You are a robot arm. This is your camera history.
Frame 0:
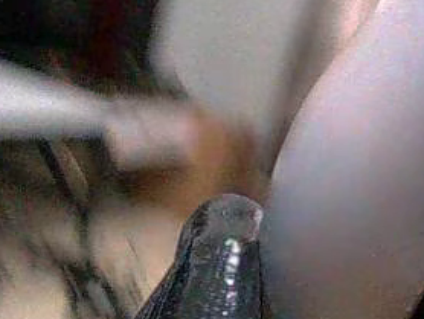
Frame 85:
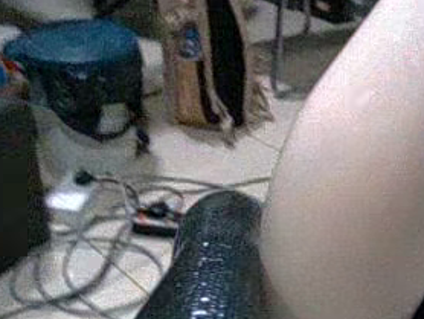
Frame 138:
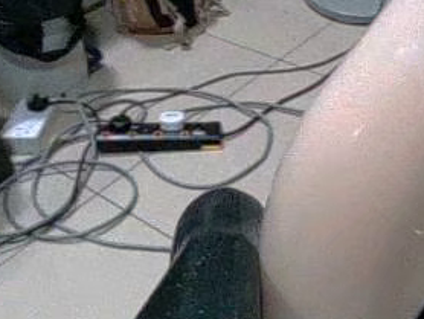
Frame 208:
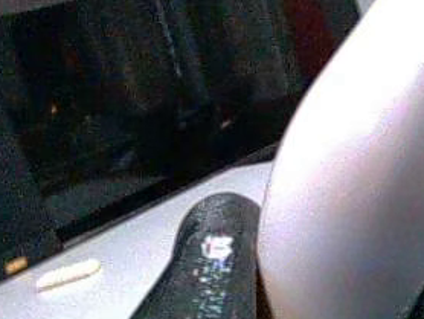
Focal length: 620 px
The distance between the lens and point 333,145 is 62mm.
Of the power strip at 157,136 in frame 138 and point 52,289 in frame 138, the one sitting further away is the power strip at 157,136 in frame 138.
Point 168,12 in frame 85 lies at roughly 1329mm from the camera.
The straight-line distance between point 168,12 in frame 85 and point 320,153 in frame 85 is 1308mm.
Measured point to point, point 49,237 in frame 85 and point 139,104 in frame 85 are 318mm apart.
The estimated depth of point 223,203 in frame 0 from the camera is 79mm.
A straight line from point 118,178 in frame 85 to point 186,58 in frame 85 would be 304mm long.
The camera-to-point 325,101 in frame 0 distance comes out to 65mm.
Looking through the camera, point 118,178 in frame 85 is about 1270mm away.
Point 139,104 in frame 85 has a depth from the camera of 1255mm.
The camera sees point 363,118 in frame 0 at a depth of 62mm.
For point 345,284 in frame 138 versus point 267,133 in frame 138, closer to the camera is point 345,284 in frame 138.
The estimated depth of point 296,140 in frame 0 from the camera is 68mm.
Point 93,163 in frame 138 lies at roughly 1091mm from the camera.
